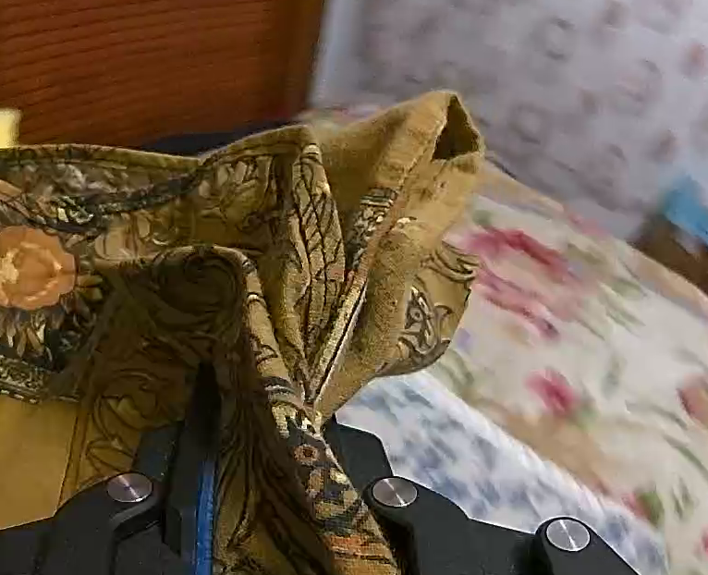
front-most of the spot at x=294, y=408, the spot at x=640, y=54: spot at x=294, y=408
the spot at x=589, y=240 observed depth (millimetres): 1213
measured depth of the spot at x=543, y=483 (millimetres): 659
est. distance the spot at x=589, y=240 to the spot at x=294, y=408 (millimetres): 1261
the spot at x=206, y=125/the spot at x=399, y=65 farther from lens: spot at x=399, y=65
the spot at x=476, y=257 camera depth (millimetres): 1061
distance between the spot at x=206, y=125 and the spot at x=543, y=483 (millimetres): 958
